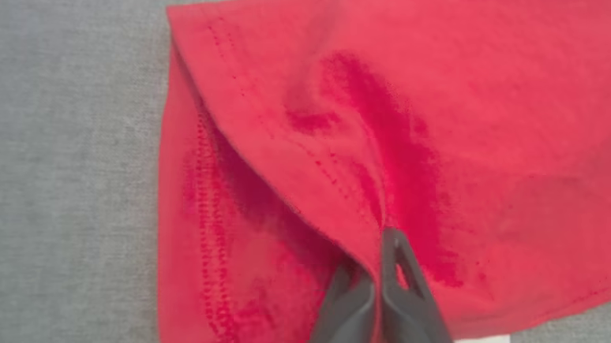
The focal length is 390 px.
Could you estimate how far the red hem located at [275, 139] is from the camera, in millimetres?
about 126mm
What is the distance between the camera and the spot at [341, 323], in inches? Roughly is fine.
about 3in
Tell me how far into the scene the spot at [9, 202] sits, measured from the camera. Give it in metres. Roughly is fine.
about 0.13m
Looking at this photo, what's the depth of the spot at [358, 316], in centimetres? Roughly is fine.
about 7cm
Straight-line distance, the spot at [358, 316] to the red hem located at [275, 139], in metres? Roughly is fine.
about 0.07m
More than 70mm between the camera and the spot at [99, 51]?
yes
